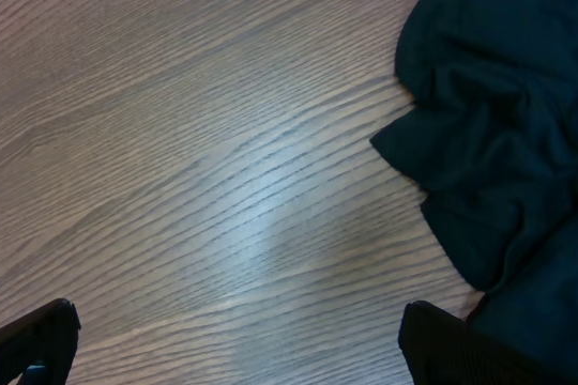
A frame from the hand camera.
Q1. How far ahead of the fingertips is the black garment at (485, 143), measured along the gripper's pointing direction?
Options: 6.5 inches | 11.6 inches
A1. 6.5 inches

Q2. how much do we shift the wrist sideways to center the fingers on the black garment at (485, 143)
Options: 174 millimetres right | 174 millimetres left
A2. 174 millimetres right

